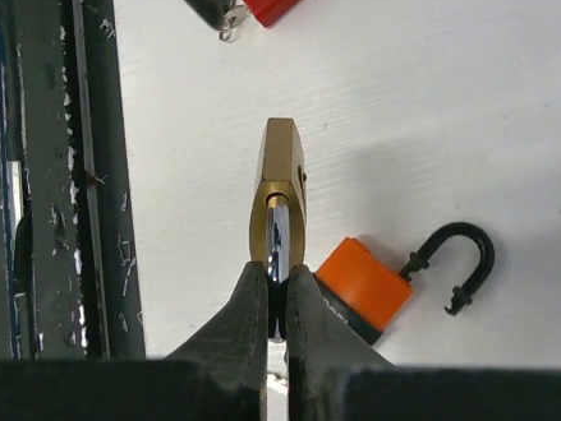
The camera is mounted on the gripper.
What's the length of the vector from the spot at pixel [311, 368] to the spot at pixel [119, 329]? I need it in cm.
~28.4 cm
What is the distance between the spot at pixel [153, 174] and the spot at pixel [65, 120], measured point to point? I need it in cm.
~8.5 cm
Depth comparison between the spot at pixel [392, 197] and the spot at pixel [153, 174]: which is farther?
the spot at pixel [153, 174]
